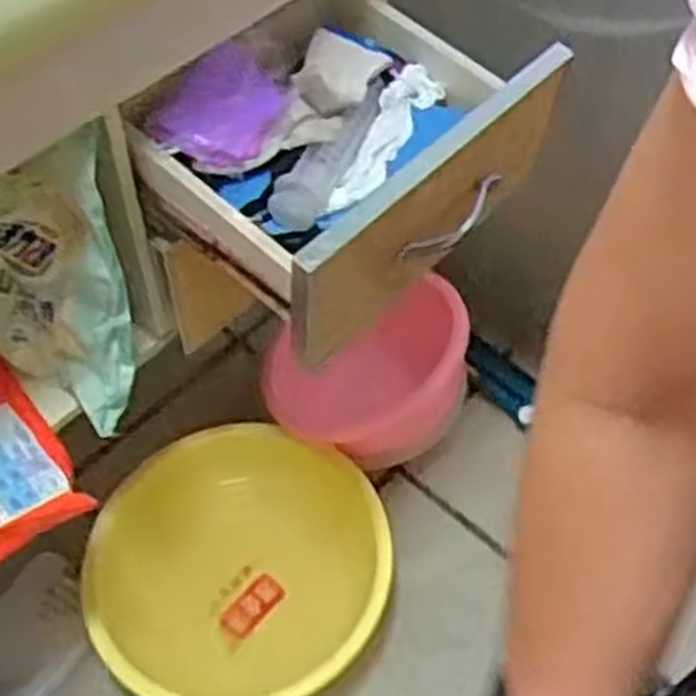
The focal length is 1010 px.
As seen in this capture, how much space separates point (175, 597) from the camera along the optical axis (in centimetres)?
118.5

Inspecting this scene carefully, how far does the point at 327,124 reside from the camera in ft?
2.632

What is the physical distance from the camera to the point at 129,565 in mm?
1173

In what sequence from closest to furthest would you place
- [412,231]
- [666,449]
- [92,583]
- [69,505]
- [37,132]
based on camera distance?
1. [666,449]
2. [37,132]
3. [412,231]
4. [69,505]
5. [92,583]

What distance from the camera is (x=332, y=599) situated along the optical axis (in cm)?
121.3

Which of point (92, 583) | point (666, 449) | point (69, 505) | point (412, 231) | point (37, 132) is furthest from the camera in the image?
point (92, 583)

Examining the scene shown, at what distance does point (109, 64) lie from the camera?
2.265ft

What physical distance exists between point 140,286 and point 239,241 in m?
0.178

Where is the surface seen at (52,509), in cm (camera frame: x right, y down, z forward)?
(-24.2, 13.1, 86.8)

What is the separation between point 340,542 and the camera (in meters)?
1.227

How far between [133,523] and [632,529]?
0.899 metres

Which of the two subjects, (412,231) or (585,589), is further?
(412,231)

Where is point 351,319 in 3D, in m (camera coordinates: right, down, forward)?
(0.003, -0.024, 0.805)

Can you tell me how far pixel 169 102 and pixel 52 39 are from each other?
0.180 meters

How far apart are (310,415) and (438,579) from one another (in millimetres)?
239

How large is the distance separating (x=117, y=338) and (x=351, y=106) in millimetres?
280

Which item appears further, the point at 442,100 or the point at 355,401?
the point at 355,401

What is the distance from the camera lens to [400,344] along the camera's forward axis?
47.89 inches

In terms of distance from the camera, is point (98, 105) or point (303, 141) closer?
point (98, 105)

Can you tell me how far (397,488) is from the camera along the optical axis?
128.2 cm

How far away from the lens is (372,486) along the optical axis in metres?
1.237

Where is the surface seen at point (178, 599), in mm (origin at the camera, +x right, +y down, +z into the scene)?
(-188, 280, 1185)

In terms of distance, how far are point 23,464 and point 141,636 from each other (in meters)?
0.349
